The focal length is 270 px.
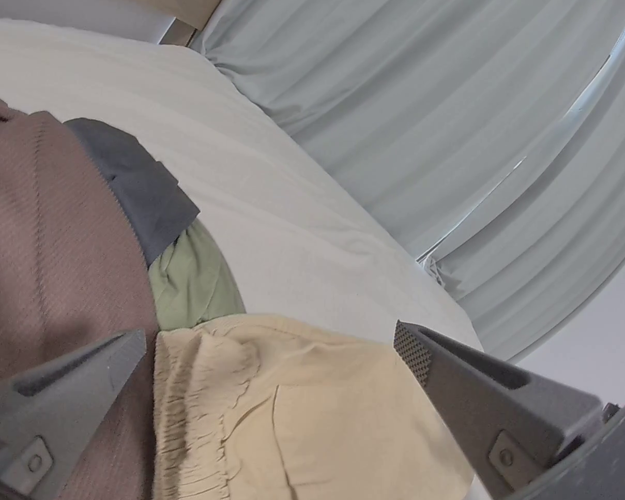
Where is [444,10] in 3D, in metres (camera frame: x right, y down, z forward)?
(0.563, -0.874, 0.739)

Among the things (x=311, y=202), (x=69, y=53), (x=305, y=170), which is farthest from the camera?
(x=305, y=170)

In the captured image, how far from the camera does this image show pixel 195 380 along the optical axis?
0.133 metres

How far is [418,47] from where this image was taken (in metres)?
0.829

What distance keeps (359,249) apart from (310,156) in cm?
55.4

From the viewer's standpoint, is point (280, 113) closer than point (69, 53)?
No

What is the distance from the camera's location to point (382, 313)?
21.06 inches

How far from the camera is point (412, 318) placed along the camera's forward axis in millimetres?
679

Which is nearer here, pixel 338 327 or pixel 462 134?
pixel 338 327

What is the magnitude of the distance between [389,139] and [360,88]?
0.780 ft

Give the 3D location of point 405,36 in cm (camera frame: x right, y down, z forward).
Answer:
(39.4, -78.2, 81.2)

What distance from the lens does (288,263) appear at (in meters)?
0.376

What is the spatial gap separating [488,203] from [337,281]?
43.75 inches

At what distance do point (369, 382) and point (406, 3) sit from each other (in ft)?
3.827

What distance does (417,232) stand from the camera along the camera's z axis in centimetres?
128.2

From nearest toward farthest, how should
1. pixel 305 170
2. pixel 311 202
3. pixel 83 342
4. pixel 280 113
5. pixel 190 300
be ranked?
1. pixel 83 342
2. pixel 190 300
3. pixel 311 202
4. pixel 305 170
5. pixel 280 113

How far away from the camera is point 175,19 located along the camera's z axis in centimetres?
64.0

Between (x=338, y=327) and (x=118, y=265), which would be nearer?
(x=118, y=265)

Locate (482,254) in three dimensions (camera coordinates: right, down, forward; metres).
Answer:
(0.879, 0.052, 1.316)

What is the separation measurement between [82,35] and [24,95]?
0.287 m

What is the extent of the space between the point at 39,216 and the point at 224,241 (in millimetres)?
201

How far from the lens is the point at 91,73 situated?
0.239m

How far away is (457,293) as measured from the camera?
1.483m
